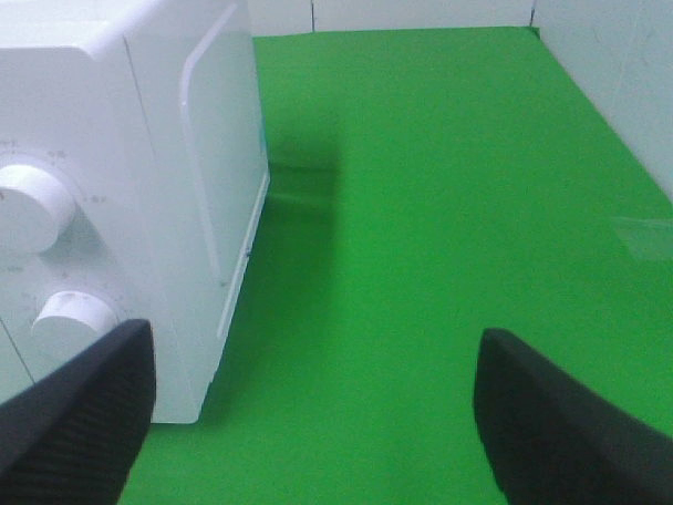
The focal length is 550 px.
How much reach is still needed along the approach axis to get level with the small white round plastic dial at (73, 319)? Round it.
About 13 cm.

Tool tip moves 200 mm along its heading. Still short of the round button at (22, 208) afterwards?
no

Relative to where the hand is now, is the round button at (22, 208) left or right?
The answer is left.

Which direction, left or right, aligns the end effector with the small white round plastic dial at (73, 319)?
Confirmed: left.

